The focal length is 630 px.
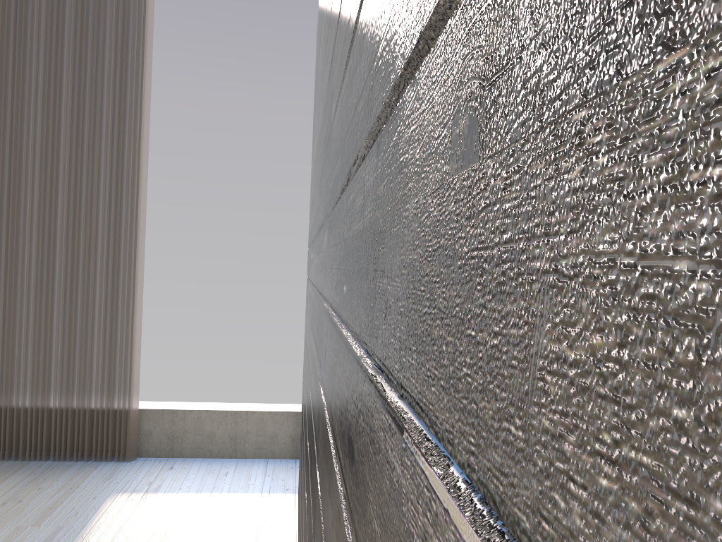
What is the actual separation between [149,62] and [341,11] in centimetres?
285

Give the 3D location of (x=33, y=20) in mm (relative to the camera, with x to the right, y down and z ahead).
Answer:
(-1678, -1284, 3204)

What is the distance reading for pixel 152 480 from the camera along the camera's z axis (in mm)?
2998

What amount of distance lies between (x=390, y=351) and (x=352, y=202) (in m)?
0.24

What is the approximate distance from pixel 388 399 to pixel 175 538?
8.01 feet

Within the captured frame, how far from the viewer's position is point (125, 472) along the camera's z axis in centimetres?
310

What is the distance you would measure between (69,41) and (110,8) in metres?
0.27

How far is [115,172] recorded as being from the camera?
324 cm

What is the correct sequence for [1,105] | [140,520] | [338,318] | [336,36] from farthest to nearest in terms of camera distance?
[1,105] → [140,520] → [336,36] → [338,318]

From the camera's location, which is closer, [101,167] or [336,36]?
[336,36]

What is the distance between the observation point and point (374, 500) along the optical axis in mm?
296

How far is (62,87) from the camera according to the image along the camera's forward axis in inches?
127

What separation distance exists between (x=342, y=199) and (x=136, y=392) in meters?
3.00

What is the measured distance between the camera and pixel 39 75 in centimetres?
321

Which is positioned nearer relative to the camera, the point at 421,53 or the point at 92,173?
the point at 421,53

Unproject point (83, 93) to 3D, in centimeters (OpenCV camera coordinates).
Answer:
(-143, -91, 322)

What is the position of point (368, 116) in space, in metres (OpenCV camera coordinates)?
(0.00, -0.10, 0.39)

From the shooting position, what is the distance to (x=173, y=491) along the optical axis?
9.42 ft

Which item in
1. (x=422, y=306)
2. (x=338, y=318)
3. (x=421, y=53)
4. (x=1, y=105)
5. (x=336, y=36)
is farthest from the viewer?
(x=1, y=105)

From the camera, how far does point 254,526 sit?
2.52 metres

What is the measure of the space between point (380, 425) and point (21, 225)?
3.41 metres

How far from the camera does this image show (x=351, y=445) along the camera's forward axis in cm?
42

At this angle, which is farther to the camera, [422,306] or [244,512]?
[244,512]
